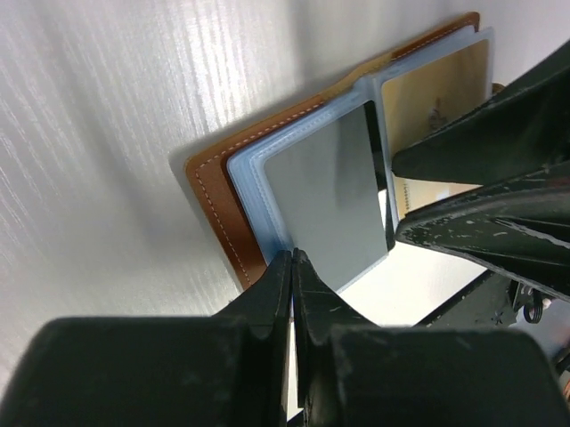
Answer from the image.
Give me the range from the camera to the surface at (87, 227).
[A] 2.3 centimetres
[B] 4.9 centimetres
[C] 23.5 centimetres
[D] 10.8 centimetres
Answer:
[D]
Give an estimate of the distance between the surface at (258, 134) and the surface at (181, 320).
[A] 20.8 centimetres
[B] 9.9 centimetres
Answer:
[B]
How far is the surface at (213, 131) from where the picture was taken?
[A] 22.3 centimetres
[B] 3.3 centimetres
[C] 11.8 centimetres
[D] 6.3 centimetres
Answer:
[C]
Am I right that the surface at (181, 320) is closer to the camera than the surface at (472, 307), or not?
[A] Yes
[B] No
Answer:
[A]
does the surface at (207, 307) sit closer to the lens than the surface at (258, 134) does
[A] No
[B] Yes
Answer:
[A]
Give the 3D distance separating the surface at (87, 227) and the surface at (207, 307).
[A] 6.0 centimetres
[B] 2.9 centimetres
[C] 2.0 centimetres
[D] 4.2 centimetres
Answer:
[A]
